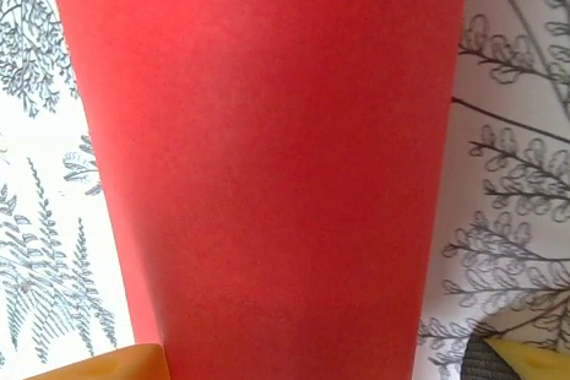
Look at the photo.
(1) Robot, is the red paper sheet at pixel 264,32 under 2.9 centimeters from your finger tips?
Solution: No
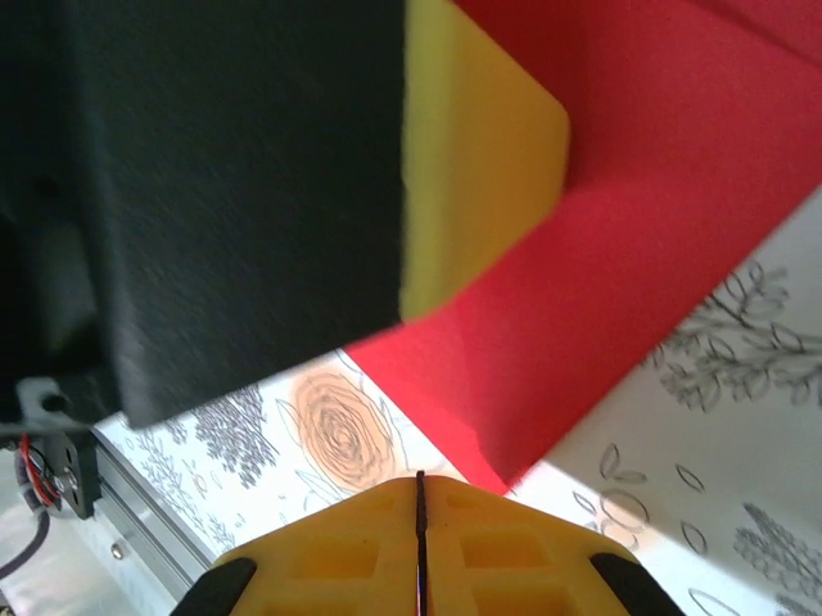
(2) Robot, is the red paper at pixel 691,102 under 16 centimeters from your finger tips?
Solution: Yes
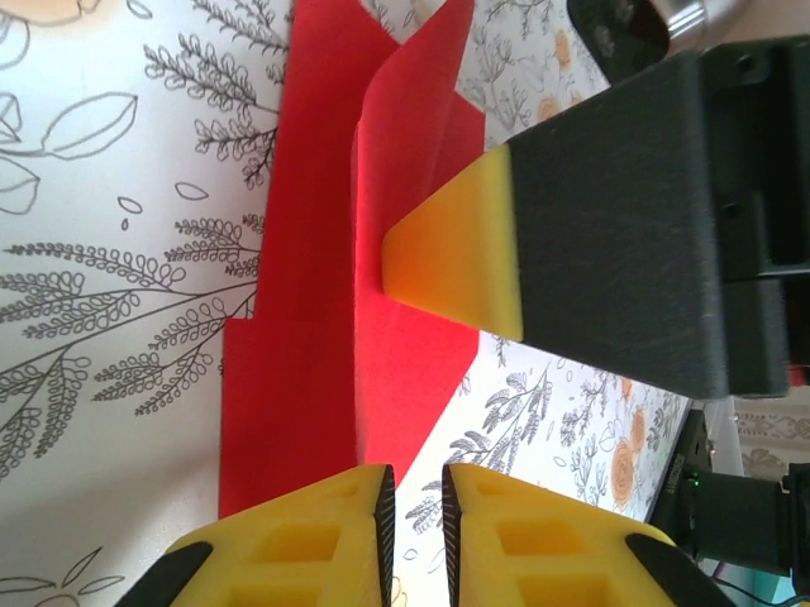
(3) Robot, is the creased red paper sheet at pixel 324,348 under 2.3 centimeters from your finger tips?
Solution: No
